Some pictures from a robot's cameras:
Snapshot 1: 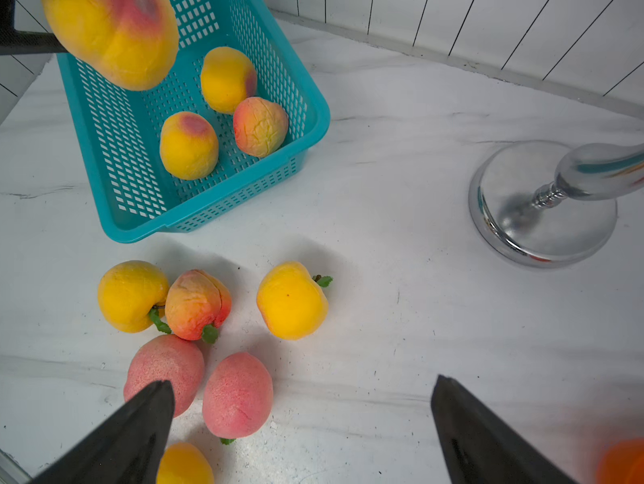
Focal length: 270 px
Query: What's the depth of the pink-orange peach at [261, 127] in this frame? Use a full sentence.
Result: Relative to the camera, the pink-orange peach at [261, 127] sits at a depth of 12.9 inches.
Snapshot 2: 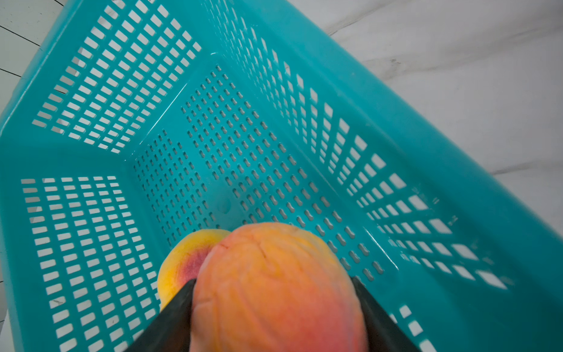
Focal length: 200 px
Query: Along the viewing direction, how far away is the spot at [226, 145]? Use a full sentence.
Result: The camera is separated from the spot at [226, 145] by 8.5 inches.
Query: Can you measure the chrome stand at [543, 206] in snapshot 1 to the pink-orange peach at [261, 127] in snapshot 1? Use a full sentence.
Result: As the crow flies, the chrome stand at [543, 206] in snapshot 1 to the pink-orange peach at [261, 127] in snapshot 1 is 13.4 inches.
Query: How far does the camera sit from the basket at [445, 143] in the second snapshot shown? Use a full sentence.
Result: The image puts the basket at [445, 143] in the second snapshot shown at a depth of 2.7 inches.
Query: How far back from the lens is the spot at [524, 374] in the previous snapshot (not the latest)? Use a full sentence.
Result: The spot at [524, 374] in the previous snapshot (not the latest) is at a depth of 12.3 inches.
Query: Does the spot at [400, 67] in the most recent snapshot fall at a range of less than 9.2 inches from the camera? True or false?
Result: true
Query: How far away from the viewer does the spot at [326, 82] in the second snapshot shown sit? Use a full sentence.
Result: From where the picture was taken, the spot at [326, 82] in the second snapshot shown is about 3.4 inches away.
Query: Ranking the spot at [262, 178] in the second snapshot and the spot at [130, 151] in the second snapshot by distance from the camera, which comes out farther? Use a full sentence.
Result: Of the spot at [262, 178] in the second snapshot and the spot at [130, 151] in the second snapshot, the camera is farther from the spot at [130, 151] in the second snapshot.
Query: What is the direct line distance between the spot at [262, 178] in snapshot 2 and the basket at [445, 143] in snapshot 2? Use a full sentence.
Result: The distance separating the spot at [262, 178] in snapshot 2 and the basket at [445, 143] in snapshot 2 is roughly 5.8 inches.
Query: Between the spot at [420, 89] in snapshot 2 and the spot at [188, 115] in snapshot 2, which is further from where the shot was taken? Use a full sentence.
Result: Between the spot at [420, 89] in snapshot 2 and the spot at [188, 115] in snapshot 2, the one that lies farther from the camera is the spot at [188, 115] in snapshot 2.
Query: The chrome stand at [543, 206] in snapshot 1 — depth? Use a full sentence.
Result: The chrome stand at [543, 206] in snapshot 1 sits 13.1 inches from the camera.
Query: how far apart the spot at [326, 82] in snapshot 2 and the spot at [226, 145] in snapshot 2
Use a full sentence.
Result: The real-world distance between the spot at [326, 82] in snapshot 2 and the spot at [226, 145] in snapshot 2 is approximately 6.0 inches.
